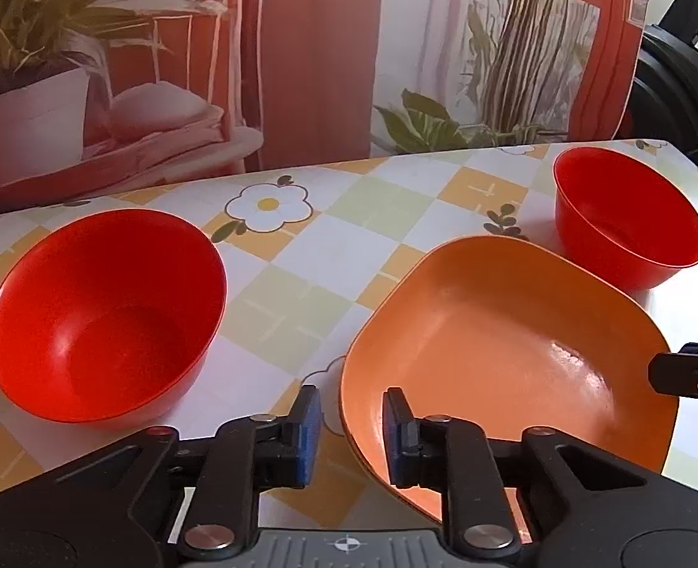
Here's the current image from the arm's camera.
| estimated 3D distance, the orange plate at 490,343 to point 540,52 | 41.6 cm |
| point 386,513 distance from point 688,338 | 22.9 cm |
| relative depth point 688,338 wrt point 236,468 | 17.5 cm |
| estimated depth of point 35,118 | 31.5 cm |
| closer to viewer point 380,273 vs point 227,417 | Point 227,417 |
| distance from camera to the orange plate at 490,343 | 22.2 cm |
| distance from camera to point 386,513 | 18.4 cm |
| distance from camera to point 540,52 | 47.1 cm |
